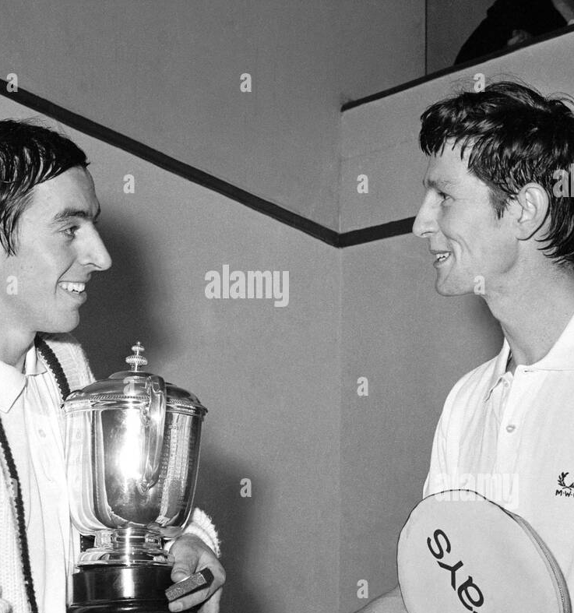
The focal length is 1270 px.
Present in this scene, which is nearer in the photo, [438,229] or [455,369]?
[438,229]

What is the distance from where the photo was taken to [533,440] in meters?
1.98

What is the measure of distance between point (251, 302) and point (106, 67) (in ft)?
2.98

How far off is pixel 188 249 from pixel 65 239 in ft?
6.54

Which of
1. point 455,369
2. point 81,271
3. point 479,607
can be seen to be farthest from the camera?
point 455,369

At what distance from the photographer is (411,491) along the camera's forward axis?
4074mm

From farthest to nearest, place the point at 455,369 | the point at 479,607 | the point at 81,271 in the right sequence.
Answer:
1. the point at 455,369
2. the point at 81,271
3. the point at 479,607

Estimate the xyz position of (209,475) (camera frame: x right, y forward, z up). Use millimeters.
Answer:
(-249, 4073, -544)

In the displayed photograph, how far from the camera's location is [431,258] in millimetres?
3930

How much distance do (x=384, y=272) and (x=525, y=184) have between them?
7.00 feet

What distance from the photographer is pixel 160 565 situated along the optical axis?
6.44 feet

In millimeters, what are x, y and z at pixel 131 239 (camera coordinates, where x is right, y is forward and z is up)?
(-491, 3989, 211)

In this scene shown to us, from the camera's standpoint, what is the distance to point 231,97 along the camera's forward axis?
4295mm

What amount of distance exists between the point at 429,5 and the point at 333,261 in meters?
1.04

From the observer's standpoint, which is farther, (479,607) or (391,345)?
(391,345)

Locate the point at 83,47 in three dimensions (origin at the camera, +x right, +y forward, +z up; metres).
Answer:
(-0.64, 3.98, 0.81)

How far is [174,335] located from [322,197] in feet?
2.61

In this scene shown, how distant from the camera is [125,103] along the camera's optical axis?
4.06m

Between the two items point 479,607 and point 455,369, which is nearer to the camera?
point 479,607

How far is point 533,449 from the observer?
6.47ft

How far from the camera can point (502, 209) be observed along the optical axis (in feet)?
7.07

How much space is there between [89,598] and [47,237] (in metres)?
0.60

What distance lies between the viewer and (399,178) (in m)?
4.22
